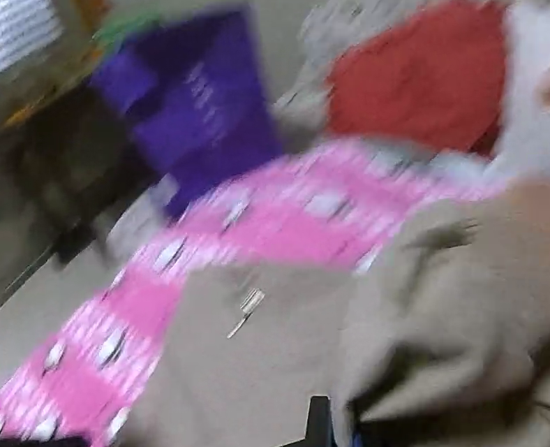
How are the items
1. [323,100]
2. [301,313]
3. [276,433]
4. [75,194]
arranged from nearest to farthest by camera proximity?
[276,433]
[301,313]
[323,100]
[75,194]

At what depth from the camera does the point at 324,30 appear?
99.3 centimetres

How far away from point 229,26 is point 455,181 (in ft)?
1.447

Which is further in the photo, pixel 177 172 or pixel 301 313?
pixel 177 172

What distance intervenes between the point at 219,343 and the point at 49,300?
1816mm

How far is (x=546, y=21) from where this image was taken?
558mm

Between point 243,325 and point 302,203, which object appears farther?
point 302,203

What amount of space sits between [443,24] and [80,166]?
2140 mm

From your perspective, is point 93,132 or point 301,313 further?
point 93,132

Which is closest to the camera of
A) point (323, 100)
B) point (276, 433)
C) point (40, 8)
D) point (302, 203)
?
point (276, 433)

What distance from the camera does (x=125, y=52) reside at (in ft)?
2.119

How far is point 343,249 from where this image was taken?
0.409 metres

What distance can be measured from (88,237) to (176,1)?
4.069 feet

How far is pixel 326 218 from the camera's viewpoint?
44.6 centimetres

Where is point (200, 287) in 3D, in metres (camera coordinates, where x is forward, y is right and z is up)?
(0.409, -0.073, -0.060)

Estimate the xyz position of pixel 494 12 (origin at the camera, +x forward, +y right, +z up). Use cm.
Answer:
(64.4, 37.6, 40.5)

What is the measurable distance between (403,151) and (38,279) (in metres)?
2.106

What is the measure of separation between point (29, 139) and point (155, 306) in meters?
1.461

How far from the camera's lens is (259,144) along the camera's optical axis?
75.8 cm

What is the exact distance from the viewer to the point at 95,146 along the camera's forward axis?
2.344m

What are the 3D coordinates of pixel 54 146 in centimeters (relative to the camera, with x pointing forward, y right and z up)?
(164.0, -93.8, 35.7)

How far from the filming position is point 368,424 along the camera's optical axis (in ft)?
0.326

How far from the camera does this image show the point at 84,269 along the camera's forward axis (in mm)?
1938
